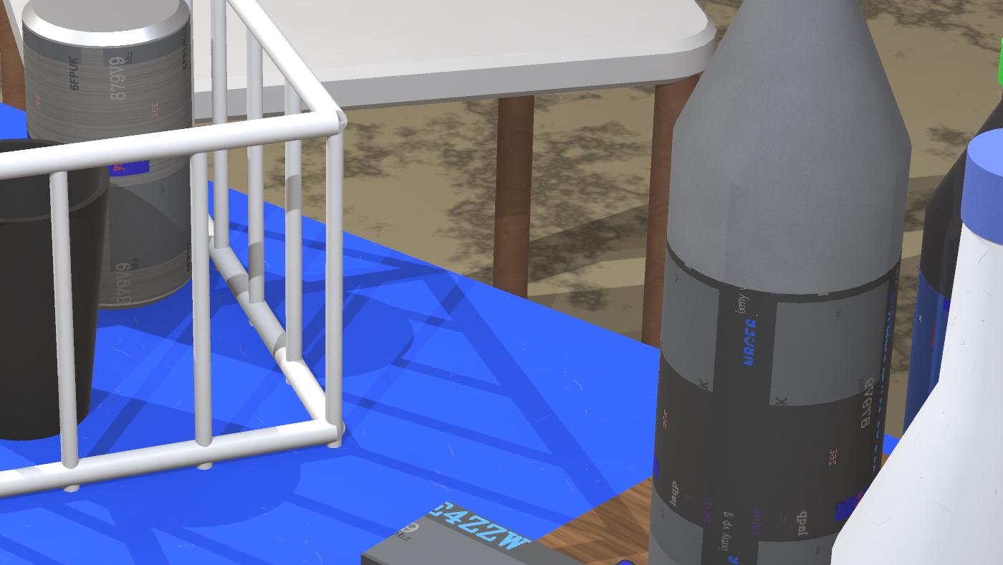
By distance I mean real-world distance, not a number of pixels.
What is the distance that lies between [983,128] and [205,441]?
317 mm

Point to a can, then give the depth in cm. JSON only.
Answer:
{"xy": [117, 95], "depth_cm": 124.8}

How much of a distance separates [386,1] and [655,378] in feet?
2.813

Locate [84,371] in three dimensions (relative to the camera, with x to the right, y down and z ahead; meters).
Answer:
(-0.157, 0.034, 1.205)

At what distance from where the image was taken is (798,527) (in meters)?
1.045

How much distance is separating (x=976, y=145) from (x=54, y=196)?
45.3 cm

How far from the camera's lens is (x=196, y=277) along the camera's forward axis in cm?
115.1

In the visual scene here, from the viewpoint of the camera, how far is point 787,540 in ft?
3.435

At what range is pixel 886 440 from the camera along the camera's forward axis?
1.222m

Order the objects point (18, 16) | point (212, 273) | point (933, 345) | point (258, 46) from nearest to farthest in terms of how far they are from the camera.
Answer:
point (933, 345)
point (258, 46)
point (212, 273)
point (18, 16)

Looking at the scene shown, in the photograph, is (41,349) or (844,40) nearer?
(844,40)

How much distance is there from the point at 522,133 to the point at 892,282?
4.782 feet

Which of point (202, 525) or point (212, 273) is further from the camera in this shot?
point (212, 273)

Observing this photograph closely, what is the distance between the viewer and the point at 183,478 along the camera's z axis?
3.881ft

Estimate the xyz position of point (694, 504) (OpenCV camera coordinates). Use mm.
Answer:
(63, 73, 1052)

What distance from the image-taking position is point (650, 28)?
2.050 meters

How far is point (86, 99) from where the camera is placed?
4.094ft

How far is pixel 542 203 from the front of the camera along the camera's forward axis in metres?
2.856
